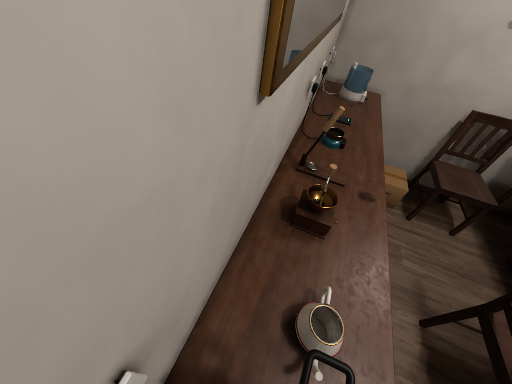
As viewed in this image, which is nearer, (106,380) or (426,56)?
(106,380)

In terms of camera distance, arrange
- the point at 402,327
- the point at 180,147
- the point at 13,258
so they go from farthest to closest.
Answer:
the point at 402,327 → the point at 180,147 → the point at 13,258

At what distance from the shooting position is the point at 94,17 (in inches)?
4.36

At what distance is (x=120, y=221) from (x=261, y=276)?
573mm

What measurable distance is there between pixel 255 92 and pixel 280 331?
1.969 feet

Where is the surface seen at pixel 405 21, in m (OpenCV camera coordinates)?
(1.108, -1.263, 1.581)

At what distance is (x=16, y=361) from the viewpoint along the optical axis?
0.451ft

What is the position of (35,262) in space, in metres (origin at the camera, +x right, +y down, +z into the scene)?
(-0.131, 0.042, 0.127)

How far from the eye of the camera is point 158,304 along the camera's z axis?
0.312 meters

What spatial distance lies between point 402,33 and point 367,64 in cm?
28.4

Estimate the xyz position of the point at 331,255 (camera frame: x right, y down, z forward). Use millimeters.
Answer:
(270, 227, 763)

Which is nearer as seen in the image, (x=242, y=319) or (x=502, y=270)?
(x=242, y=319)

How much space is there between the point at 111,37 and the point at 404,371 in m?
1.866

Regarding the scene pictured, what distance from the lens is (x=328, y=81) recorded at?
78.53 inches

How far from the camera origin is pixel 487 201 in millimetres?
1687

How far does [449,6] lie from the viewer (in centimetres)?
145.8

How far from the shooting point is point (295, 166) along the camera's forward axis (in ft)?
3.545

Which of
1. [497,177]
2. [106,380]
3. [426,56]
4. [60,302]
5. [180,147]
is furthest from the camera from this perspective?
[497,177]

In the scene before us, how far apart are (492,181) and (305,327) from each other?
8.833 feet

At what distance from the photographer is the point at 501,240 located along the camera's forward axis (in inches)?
80.18

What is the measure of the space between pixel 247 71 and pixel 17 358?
36.5 centimetres

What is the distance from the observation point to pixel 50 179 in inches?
4.66

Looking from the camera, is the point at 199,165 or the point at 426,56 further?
the point at 426,56
